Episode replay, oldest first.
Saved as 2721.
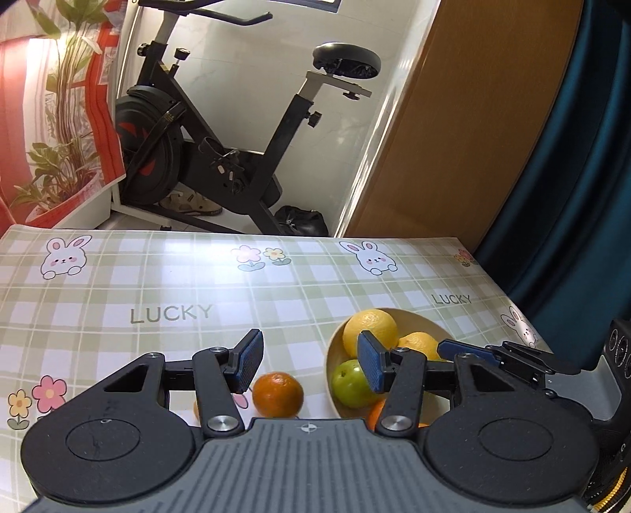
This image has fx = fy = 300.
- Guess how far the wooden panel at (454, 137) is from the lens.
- Around 50.3cm.
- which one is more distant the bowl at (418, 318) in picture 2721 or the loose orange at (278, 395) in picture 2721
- The bowl.
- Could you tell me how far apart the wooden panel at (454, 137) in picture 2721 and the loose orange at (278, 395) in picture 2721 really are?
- Around 56.0cm.
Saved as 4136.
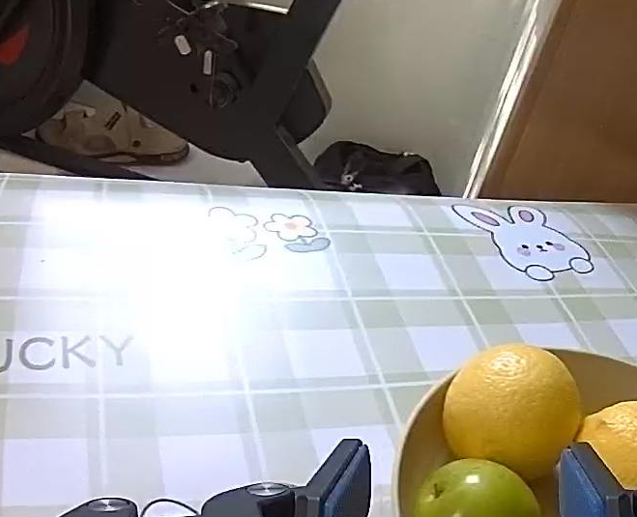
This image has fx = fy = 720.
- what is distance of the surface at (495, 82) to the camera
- Around 123.1cm.
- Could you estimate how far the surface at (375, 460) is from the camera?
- Around 29.8cm.
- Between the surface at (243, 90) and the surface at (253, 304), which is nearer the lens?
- The surface at (253, 304).
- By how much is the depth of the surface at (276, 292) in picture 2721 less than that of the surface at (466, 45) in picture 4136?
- 85.5cm.
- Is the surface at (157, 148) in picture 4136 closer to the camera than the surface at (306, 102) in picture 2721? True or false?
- False.
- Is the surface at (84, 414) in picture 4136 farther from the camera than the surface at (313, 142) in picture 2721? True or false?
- False.
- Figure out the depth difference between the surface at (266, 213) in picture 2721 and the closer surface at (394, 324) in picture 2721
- Around 76.9cm.
